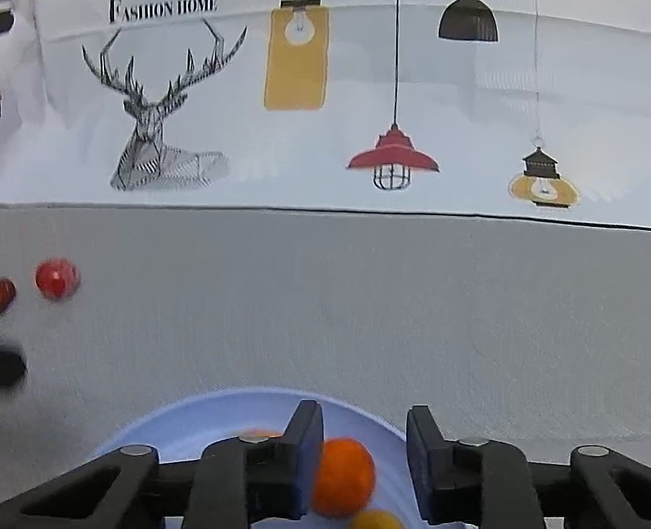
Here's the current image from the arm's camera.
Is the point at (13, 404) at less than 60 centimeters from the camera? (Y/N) Y.
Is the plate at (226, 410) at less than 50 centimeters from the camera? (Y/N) Y.
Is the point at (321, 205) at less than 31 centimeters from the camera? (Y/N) N.
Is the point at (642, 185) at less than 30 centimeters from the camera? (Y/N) N.
